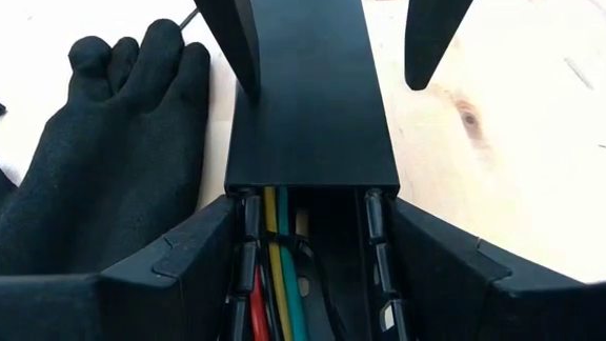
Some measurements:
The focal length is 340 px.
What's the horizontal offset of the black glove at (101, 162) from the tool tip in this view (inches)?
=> Left 3.4 in.
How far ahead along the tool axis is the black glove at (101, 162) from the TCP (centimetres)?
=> 3.8 cm.
